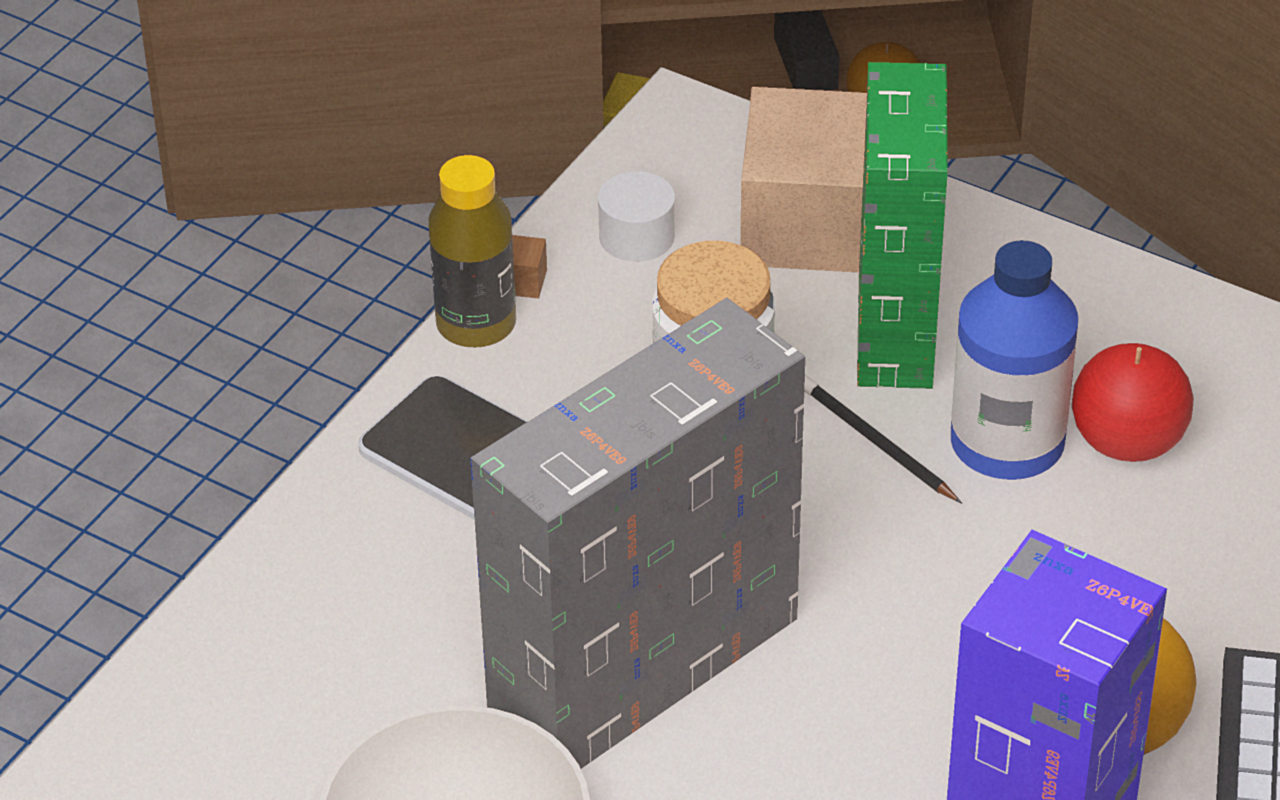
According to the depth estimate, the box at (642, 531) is 1.7 metres from the camera.
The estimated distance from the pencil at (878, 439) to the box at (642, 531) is 0.3 metres.
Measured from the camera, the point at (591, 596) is 1.7 metres away.
